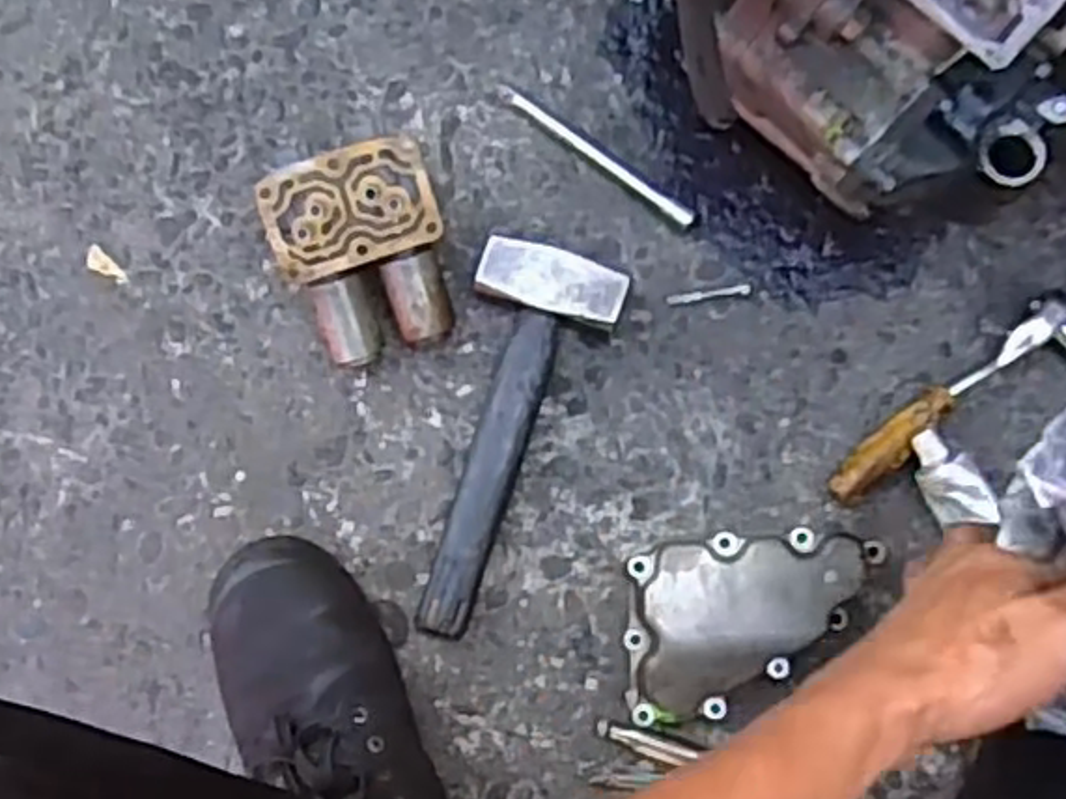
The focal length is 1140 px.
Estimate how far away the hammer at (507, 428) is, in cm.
70.9
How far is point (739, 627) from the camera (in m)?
0.658
